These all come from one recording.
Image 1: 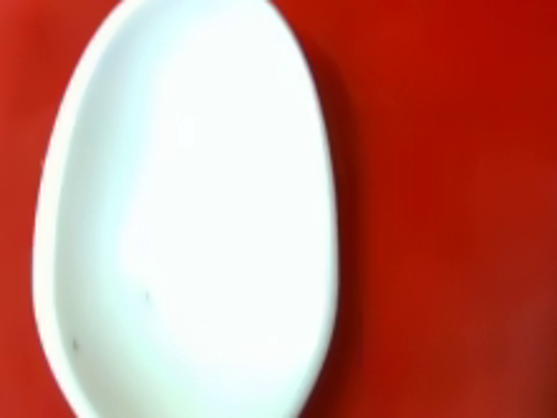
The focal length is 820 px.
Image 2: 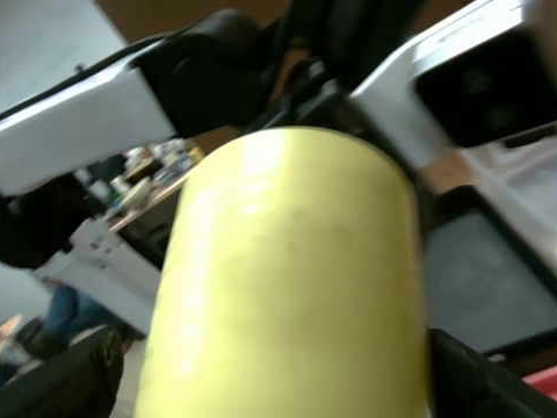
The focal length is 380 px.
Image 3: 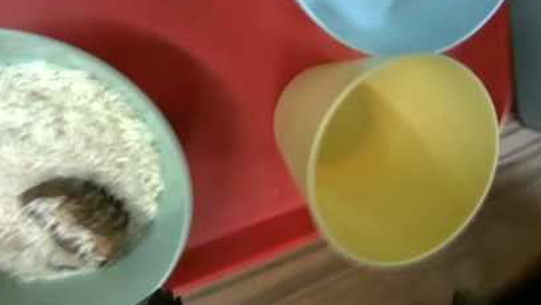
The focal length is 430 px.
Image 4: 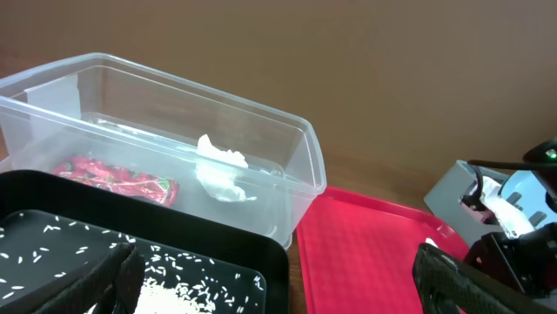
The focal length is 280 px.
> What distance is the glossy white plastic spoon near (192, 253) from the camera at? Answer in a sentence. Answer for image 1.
The glossy white plastic spoon near (192, 253) sits 90 mm from the camera.
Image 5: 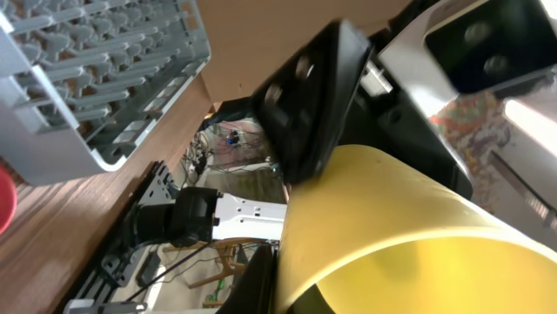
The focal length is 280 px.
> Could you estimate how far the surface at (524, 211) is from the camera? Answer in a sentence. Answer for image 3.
The camera is separated from the surface at (524, 211) by 275 mm.
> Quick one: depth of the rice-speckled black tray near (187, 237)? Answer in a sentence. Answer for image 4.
The distance between the lens and the rice-speckled black tray near (187, 237) is 281 mm.
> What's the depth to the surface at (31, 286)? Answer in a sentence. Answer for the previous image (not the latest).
From where the picture was taken, the surface at (31, 286) is about 214 mm away.
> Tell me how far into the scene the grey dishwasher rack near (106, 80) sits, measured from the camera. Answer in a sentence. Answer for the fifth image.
In camera coordinates, the grey dishwasher rack near (106, 80) has a depth of 459 mm.
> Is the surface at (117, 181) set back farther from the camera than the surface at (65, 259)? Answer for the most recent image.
Yes.
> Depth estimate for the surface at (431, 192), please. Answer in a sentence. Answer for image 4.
The distance from the camera to the surface at (431, 192) is 568 mm.
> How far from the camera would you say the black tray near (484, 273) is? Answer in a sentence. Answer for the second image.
Seen from the camera, the black tray near (484, 273) lies at a depth of 495 mm.
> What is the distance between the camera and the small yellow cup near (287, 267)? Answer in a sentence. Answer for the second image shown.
The distance between the lens and the small yellow cup near (287, 267) is 81 mm.
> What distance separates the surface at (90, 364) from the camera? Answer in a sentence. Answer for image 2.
The z-distance from the camera to the surface at (90, 364) is 78 mm.
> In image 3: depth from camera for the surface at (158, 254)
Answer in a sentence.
The distance between the lens and the surface at (158, 254) is 197 mm.
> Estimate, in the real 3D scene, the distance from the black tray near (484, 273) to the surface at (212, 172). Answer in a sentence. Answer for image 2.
As the crow flies, the black tray near (484, 273) to the surface at (212, 172) is 496 mm.
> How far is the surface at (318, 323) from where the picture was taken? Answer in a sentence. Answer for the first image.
The camera is separated from the surface at (318, 323) by 91 mm.
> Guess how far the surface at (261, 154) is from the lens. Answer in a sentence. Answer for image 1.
Measured from the camera, the surface at (261, 154) is 92 mm away.
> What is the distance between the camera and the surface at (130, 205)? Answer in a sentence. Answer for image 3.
Along the camera's viewing axis, the surface at (130, 205) is 204 mm out.
